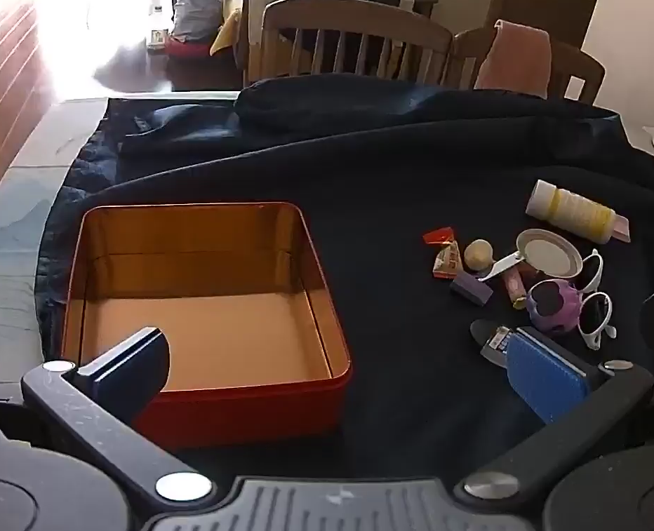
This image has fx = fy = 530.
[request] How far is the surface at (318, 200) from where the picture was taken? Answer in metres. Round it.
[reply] 0.54m.
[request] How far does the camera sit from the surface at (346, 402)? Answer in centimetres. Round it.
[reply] 38cm.
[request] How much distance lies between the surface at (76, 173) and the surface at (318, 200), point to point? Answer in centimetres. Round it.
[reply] 27cm.
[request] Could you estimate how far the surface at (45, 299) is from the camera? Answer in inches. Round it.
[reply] 15in.
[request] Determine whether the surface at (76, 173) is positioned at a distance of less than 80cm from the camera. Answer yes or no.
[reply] Yes.
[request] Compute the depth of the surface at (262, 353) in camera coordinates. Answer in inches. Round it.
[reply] 16in.
